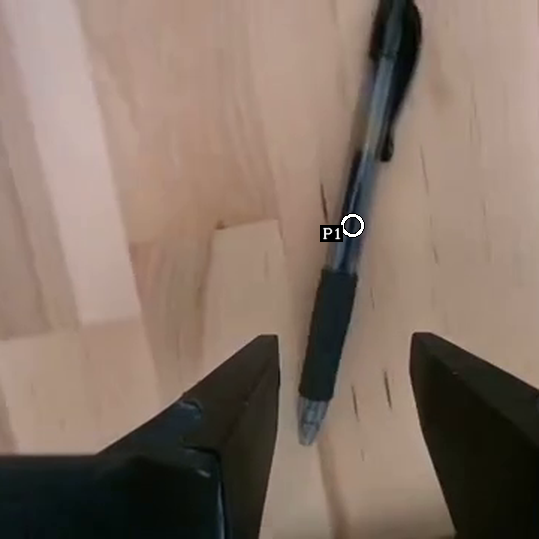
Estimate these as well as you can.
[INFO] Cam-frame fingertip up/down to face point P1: Up.
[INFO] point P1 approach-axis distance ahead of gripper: 4 centimeters.
